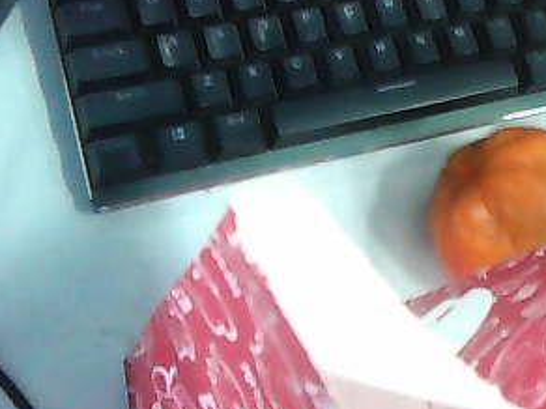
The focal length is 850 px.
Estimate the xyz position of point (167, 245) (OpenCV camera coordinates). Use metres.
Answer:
(-0.044, 0.017, 0.364)

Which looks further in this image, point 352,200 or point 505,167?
point 352,200

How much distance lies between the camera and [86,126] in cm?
34.0

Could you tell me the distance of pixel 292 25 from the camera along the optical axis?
1.170 ft

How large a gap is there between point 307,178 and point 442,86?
2.86 inches

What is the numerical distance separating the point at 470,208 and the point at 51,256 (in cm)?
16.9

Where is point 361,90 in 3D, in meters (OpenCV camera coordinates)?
(0.038, -0.048, 0.357)

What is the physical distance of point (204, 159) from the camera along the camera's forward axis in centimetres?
34.4

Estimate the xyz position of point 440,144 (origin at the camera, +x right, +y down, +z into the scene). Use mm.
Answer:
(79, -28, 395)

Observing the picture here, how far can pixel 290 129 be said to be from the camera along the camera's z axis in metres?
0.348

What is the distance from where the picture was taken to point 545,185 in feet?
1.048

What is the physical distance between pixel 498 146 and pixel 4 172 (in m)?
0.201

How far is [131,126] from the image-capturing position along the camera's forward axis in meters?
0.343

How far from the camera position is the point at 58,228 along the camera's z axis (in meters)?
0.360

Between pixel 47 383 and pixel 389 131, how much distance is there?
17.2cm

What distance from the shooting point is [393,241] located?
1.248 feet

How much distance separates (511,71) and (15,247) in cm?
22.2

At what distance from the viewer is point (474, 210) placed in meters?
0.328

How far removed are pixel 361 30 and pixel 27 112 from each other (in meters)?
0.146
